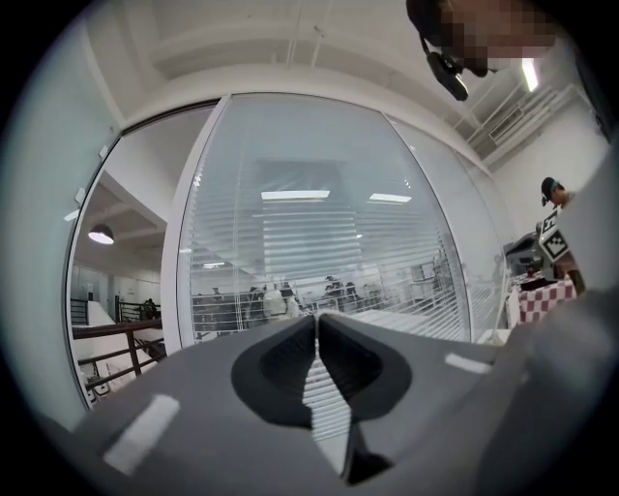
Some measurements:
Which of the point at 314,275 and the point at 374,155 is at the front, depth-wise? point at 314,275
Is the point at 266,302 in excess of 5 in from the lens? Yes
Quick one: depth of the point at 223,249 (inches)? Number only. 13.3
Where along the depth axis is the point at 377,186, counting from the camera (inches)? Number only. 21.1
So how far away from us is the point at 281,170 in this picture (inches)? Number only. 18.0
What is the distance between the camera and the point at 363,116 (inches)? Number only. 28.6
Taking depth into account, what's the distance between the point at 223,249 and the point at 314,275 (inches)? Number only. 9.6
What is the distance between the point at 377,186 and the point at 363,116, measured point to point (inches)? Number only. 24.9
